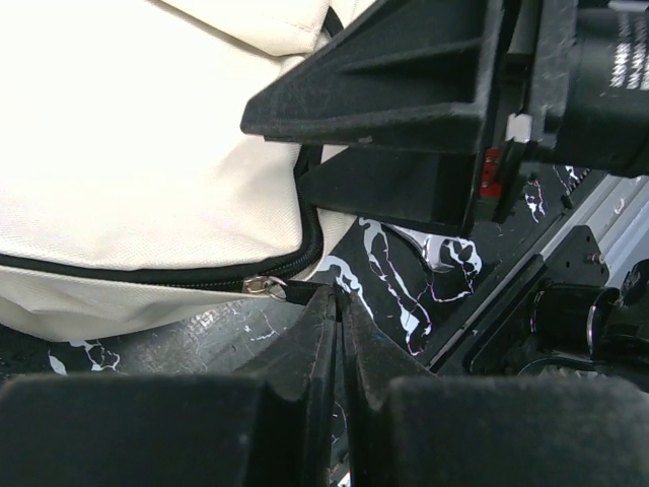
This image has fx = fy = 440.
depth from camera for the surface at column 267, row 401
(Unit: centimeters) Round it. 4 cm.
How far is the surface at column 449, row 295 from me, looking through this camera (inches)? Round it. 14 in.
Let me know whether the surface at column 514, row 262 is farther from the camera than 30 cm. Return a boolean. True
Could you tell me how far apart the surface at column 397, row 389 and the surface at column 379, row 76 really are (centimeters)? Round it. 12 cm.
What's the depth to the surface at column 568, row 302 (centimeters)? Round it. 35 cm.
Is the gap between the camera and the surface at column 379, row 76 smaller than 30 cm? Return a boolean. True
